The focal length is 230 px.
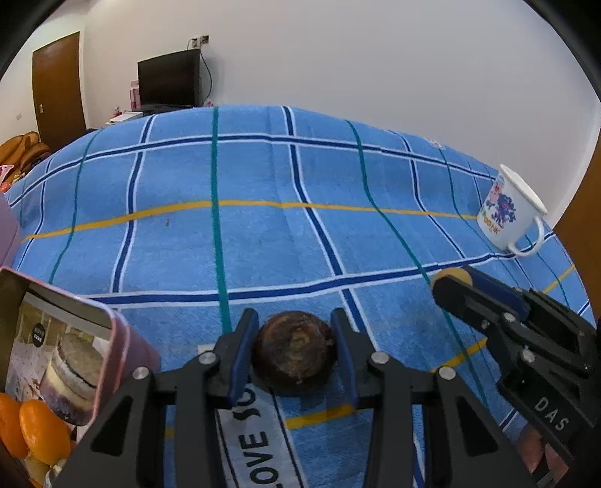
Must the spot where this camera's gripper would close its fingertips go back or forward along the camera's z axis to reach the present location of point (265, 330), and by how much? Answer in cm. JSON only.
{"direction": "back", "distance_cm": 3.1}

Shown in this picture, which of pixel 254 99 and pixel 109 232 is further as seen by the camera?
pixel 254 99

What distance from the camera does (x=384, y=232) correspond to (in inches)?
7.70

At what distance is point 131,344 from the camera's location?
0.073 meters

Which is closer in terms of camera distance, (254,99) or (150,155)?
(150,155)

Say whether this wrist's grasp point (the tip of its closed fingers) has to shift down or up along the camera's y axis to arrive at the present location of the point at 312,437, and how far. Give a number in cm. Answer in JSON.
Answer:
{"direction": "down", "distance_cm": 5.5}

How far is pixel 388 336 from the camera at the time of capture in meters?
0.130

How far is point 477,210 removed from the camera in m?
0.274

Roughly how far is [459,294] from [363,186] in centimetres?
16.7

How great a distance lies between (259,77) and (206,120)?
1262mm

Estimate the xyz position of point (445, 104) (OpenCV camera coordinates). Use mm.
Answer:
(731, -736, 744)

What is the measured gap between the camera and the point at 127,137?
0.557 ft

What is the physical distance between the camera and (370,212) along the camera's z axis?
0.698 ft

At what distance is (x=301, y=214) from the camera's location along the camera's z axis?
0.618 feet

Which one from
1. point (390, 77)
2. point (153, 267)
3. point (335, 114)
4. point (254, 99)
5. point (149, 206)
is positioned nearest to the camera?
point (153, 267)

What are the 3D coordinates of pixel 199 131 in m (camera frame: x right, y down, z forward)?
(-0.095, -0.125, 0.190)

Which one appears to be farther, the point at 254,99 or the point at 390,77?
the point at 254,99

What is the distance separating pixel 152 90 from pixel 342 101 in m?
1.480

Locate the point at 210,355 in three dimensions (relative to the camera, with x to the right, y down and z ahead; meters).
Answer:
(-0.032, 0.038, 0.078)

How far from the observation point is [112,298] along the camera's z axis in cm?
11.6

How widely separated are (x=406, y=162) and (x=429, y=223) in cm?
8.2

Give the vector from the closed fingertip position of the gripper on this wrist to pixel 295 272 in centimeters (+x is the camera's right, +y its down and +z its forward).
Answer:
(0.1, -2.4, 2.3)

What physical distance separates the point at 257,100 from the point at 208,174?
4.356 ft

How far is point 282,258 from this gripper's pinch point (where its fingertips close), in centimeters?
4.5

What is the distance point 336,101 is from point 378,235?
1.154 m

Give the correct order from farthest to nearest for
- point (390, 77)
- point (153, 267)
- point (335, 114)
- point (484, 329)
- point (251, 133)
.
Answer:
point (335, 114) → point (390, 77) → point (251, 133) → point (153, 267) → point (484, 329)

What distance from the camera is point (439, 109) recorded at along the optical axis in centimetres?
77.7
